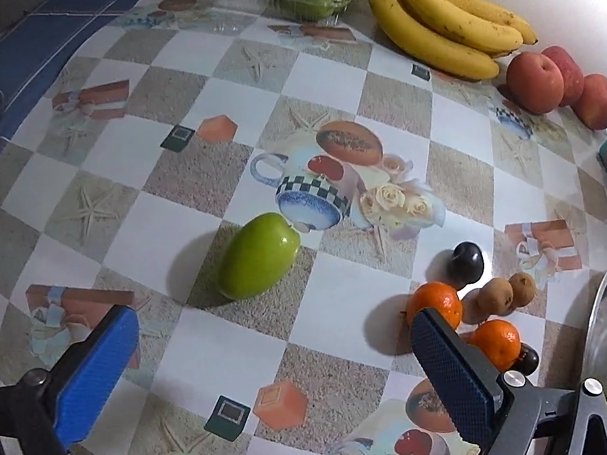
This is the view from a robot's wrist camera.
> How wide does the green fruit at pixel <261, 253> measure (cm)?
~3.4 centimeters
> How long is the green fruit at pixel <261, 253> in reality (cm)?
~5.4 centimeters
> What's the camera's distance to the green fruit at pixel <261, 253> (cm)?
~17.5 centimeters
